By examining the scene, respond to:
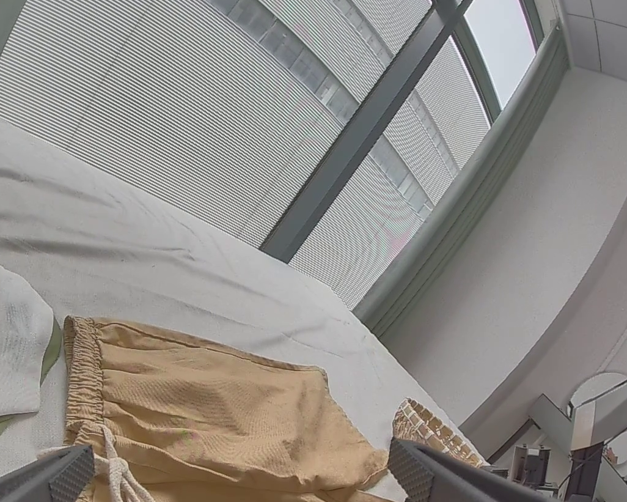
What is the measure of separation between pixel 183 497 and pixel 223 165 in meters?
1.197

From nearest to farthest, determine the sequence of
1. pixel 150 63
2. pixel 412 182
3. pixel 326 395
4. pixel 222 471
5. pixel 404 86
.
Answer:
pixel 222 471, pixel 326 395, pixel 150 63, pixel 404 86, pixel 412 182

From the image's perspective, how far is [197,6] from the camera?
0.908 m

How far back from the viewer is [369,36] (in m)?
1.349

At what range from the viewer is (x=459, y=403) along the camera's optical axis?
1770 millimetres

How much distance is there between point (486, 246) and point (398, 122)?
1.018 m

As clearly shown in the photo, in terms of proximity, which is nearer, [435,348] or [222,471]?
[222,471]

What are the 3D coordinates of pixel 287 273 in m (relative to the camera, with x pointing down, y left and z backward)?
(0.093, 0.107, -1.326)

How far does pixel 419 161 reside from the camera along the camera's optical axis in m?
1.773

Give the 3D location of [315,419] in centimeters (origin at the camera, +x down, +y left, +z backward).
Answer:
(24.1, -1.1, -42.5)

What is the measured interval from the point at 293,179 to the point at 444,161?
102.0cm

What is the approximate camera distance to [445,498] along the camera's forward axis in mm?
65

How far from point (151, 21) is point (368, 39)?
3.082 ft

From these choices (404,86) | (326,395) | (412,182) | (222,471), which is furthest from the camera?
(412,182)

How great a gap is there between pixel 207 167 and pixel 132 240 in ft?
2.336

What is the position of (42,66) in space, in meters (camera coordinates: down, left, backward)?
(-0.624, 0.797, -0.690)

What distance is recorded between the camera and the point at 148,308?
1.292ft

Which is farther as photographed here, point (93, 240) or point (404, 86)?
point (404, 86)

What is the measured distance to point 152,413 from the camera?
223mm

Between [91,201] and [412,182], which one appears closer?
[91,201]

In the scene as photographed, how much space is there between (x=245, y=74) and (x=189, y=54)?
0.229 m

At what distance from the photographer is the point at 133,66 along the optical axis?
875 millimetres

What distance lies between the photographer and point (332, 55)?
128.9 centimetres
